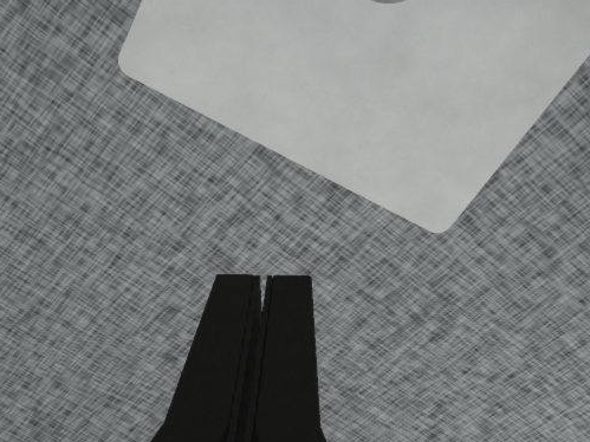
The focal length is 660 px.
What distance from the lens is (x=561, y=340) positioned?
2.172ft

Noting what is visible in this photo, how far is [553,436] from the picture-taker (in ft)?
2.419

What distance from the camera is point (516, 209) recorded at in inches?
22.97

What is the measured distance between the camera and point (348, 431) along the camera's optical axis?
751 millimetres

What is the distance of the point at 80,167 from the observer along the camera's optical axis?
587mm

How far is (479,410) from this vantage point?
722mm

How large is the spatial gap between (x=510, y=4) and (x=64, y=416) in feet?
2.073

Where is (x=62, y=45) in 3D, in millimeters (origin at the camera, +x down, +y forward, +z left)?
(-139, 528, 184)

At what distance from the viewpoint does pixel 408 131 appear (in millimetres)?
549

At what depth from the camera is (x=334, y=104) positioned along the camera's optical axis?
0.540 metres

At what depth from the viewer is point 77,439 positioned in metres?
0.781

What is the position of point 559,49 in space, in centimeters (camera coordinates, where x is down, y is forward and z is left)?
(-13.4, 50.4, -20.7)

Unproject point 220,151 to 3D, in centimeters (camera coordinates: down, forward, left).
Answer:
(-6.0, 57.0, 6.4)
